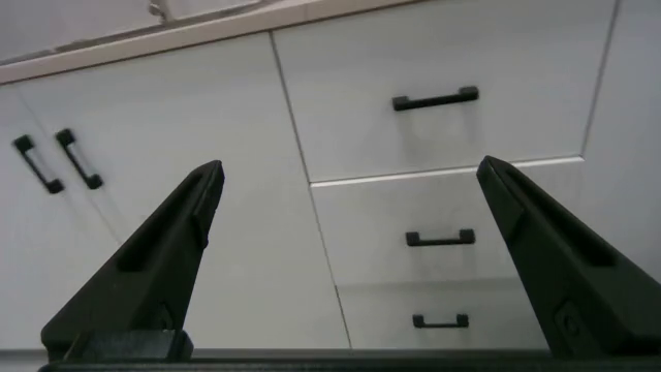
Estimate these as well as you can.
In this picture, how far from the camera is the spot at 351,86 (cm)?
The camera is 43.1 cm from the spot at 351,86.

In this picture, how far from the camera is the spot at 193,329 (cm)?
The camera is 74.7 cm from the spot at 193,329.

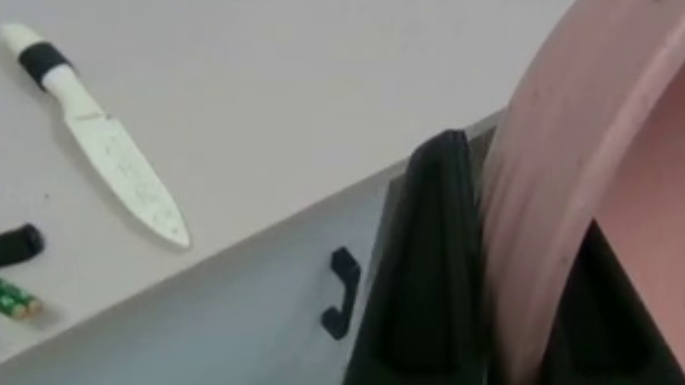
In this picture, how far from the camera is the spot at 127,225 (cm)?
The camera is 42.7 cm from the spot at 127,225.

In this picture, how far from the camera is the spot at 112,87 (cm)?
The camera is 50.2 cm from the spot at 112,87.

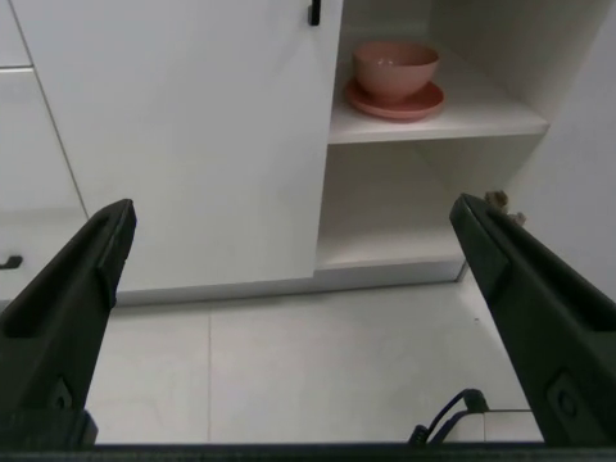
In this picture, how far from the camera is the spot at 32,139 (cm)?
The camera is 55.5 cm from the spot at 32,139.

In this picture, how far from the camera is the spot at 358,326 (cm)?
The camera is 88.2 cm from the spot at 358,326.

